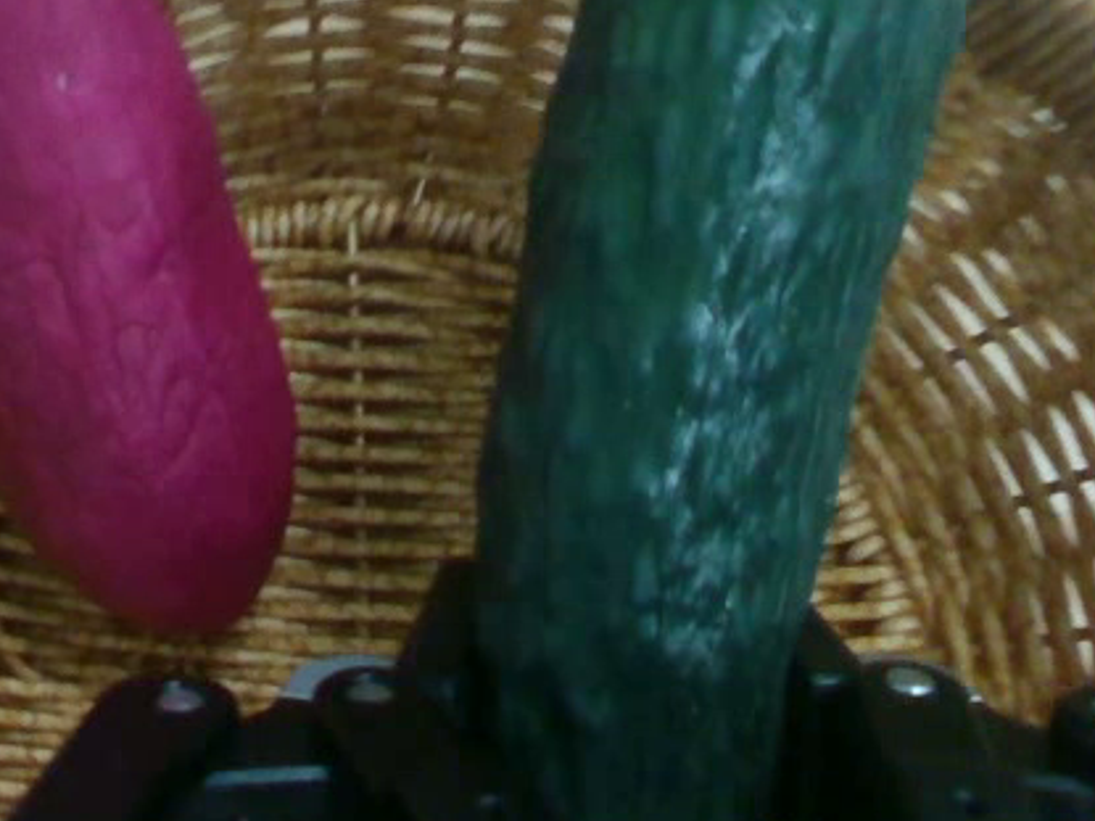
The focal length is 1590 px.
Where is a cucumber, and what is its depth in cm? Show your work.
Location: (732, 326)
Opposite edges: (528, 223), (877, 308)
Size in pixels = √((877 - 528)² + (308 - 223)²) = 359 px
Real size ≈ 3.1 cm
Depth = focal length × real size / size in pixels = 1590 × 3.1 / 359 = 13.7 cm
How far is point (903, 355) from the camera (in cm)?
23.6
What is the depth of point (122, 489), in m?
0.214
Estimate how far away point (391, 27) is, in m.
0.251
